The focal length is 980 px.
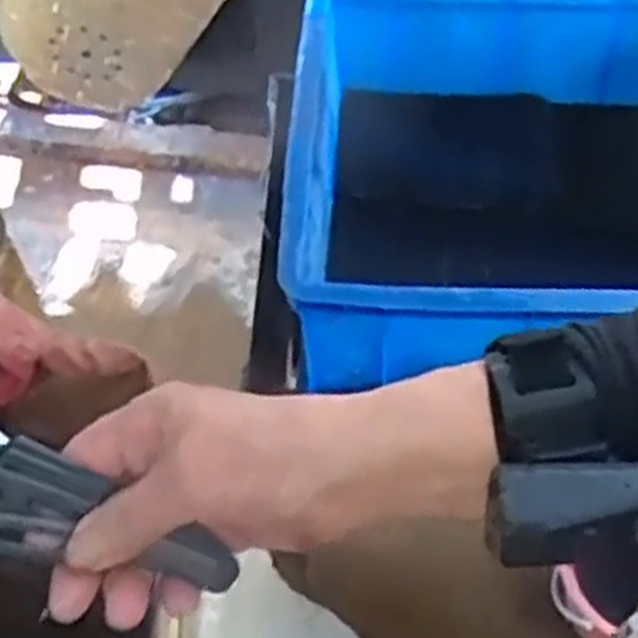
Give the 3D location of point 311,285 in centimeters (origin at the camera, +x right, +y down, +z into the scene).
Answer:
(-0.5, -2.1, 61.6)

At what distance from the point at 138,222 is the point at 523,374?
1347 millimetres

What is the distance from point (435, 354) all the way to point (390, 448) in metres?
0.317

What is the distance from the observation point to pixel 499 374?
0.362 metres

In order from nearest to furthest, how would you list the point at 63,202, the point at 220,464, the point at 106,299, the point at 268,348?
1. the point at 220,464
2. the point at 268,348
3. the point at 106,299
4. the point at 63,202

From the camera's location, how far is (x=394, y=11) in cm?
82.9

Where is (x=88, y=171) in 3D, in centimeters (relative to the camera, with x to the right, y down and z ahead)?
(-39.8, -25.5, 170.5)

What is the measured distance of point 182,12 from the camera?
1.352 meters

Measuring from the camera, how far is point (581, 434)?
13.79 inches

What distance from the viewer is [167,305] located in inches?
60.07

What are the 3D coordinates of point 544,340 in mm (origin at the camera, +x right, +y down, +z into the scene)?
(83, 8, 360)

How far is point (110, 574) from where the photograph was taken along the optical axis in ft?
1.251

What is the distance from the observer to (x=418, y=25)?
84.1 centimetres

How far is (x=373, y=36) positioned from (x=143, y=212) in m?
0.869

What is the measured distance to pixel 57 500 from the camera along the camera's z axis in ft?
1.262

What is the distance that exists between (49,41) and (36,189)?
0.319 m

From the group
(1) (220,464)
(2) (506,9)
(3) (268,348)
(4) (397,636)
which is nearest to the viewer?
(1) (220,464)

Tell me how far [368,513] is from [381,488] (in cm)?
1.3

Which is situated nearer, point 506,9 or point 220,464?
point 220,464

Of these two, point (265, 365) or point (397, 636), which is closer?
point (265, 365)

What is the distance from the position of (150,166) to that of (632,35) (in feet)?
3.300

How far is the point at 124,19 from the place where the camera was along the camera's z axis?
4.520ft
